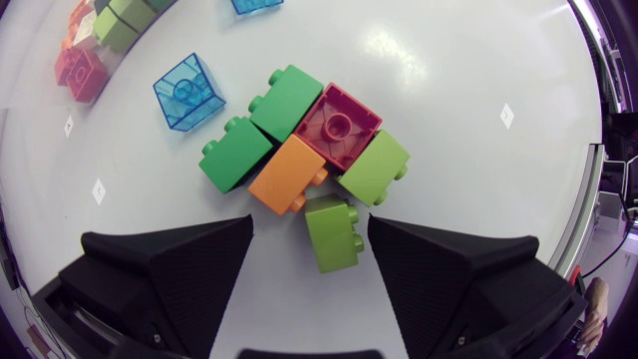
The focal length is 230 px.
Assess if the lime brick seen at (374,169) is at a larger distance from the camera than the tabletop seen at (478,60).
no

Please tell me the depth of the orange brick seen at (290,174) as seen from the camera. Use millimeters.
96 mm

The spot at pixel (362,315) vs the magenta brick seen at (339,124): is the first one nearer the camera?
no

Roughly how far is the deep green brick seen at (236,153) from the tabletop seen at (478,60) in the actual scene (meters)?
0.188 m

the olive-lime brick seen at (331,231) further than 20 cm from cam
no

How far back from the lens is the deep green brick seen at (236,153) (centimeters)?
9.5 cm

